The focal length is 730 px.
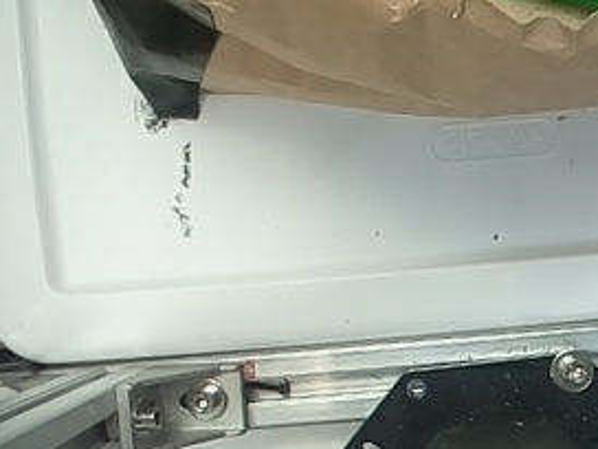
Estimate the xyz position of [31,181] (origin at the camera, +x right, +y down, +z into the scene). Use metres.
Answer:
(-0.109, -0.018, 0.316)

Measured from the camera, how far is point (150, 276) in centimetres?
30.7

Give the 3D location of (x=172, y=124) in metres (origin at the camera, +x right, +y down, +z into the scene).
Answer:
(-0.051, -0.041, 0.309)

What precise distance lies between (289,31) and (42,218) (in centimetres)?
17.4

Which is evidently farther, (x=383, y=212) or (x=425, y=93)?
(x=383, y=212)

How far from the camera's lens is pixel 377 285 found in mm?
290

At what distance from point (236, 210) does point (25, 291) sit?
0.09 m

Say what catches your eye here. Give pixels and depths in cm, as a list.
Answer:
- white tray (478, 243): 28.4 cm

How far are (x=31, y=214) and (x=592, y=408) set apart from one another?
239mm

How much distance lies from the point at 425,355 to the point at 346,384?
0.112ft

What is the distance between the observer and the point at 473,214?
28.5cm

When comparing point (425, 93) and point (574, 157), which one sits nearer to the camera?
point (425, 93)

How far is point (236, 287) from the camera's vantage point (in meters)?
0.30

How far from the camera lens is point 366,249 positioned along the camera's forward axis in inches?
11.49

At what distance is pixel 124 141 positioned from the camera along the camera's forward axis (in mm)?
312

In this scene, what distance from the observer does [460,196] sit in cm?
28.6

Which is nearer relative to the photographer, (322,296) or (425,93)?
(425,93)

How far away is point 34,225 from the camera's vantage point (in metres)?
0.32
